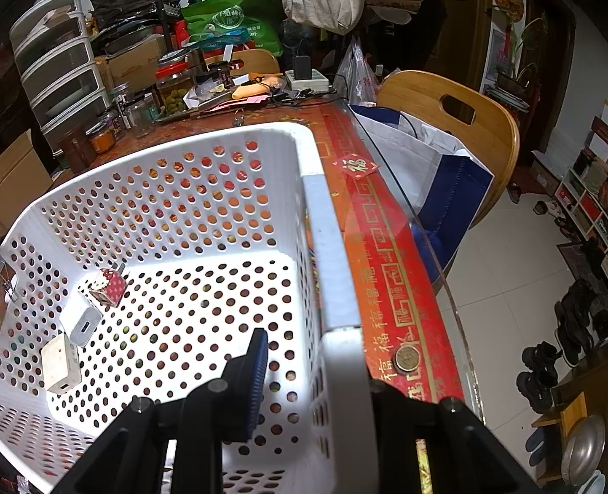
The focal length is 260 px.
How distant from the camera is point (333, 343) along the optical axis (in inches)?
2.63

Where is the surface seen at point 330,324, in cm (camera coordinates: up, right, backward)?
(-2.1, 0.7, -6.9)

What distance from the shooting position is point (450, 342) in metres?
0.18

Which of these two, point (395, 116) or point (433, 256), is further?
point (395, 116)

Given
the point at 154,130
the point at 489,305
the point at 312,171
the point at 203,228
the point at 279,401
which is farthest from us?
the point at 489,305

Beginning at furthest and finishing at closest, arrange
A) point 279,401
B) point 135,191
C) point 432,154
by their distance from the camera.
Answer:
point 432,154
point 135,191
point 279,401

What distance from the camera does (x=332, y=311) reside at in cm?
7.1

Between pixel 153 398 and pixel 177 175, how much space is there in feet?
0.59

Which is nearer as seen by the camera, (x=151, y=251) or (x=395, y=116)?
(x=151, y=251)

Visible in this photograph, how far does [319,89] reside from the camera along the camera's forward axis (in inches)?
22.88

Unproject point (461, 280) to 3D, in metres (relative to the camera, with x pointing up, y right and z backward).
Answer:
(-0.145, 0.761, -1.078)

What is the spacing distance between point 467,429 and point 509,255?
1.59 m

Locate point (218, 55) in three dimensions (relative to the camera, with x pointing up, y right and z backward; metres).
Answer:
(0.821, -0.348, -0.829)

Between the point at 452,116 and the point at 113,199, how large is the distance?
67.0cm

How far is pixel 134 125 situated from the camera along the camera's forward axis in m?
0.50

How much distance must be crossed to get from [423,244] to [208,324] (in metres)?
0.22

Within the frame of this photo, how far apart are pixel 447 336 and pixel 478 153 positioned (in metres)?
0.42

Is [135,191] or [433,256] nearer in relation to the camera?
[135,191]

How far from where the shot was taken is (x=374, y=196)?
307 millimetres

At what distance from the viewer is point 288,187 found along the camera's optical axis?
0.19 meters

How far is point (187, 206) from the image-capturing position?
20.3 cm

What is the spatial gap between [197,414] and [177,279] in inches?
7.24

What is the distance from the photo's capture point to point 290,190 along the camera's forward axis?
19.0cm
